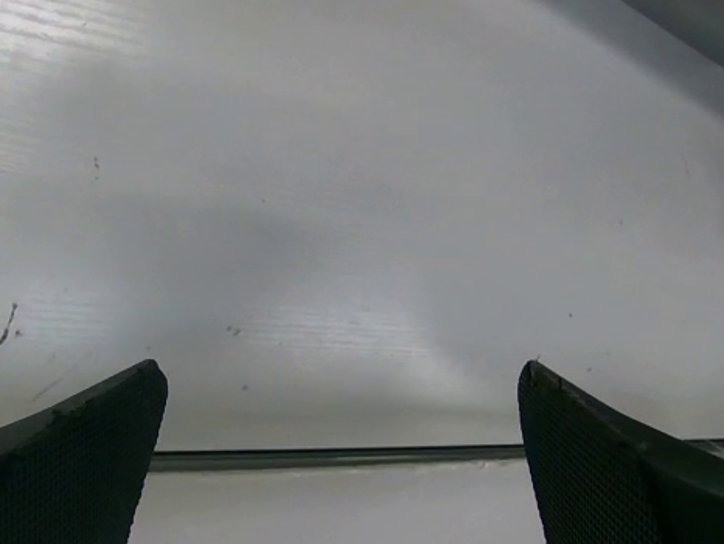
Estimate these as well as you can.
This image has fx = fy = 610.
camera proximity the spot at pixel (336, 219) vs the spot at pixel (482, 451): spot at pixel (336, 219)
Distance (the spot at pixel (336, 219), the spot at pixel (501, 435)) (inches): 9.4
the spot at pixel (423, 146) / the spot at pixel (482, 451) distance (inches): 9.9
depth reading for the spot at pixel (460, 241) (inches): 16.4
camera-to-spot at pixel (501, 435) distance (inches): 19.3
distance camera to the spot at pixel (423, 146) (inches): 15.2
